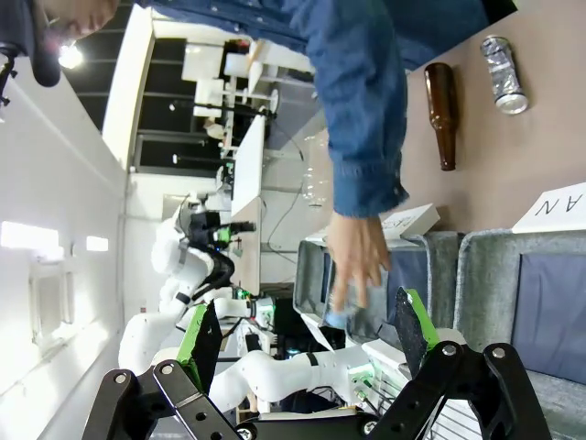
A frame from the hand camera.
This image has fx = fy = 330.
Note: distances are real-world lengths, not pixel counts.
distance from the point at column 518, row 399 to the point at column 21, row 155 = 2.85 m
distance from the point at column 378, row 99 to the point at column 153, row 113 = 5.64 m
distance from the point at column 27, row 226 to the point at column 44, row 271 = 0.46 m
